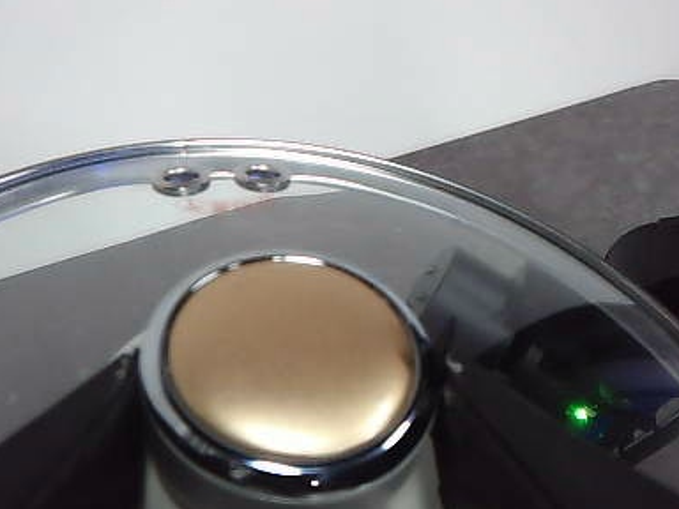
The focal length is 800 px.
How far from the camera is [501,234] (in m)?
0.224

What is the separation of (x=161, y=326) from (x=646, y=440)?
123mm

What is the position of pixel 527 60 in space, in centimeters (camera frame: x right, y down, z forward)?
(24.8, -25.6, 106.7)

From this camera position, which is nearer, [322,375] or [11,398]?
[322,375]

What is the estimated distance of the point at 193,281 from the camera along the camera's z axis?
0.401 ft

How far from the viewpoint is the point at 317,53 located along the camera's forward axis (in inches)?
35.73

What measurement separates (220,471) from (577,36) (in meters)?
1.083

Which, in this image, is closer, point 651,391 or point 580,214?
point 651,391

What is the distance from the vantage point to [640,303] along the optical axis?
0.690 ft

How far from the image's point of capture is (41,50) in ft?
2.481

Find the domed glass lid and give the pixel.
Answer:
[62,225]

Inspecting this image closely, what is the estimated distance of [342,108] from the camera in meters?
0.968

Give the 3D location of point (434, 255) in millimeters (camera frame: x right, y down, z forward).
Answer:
(25, 0, 217)

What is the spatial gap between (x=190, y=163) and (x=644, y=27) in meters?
1.059

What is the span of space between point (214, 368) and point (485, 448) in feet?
0.122

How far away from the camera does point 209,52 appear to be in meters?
0.844

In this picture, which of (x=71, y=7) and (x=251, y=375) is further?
(x=71, y=7)

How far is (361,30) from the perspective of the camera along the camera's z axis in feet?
3.015
